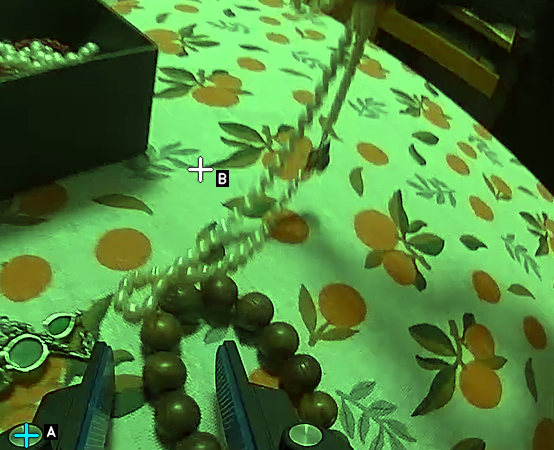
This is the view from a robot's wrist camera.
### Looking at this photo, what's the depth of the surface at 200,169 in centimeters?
19.6 centimeters.

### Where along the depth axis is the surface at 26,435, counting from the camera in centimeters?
6.6 centimeters.

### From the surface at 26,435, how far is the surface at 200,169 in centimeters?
14.7 centimeters.

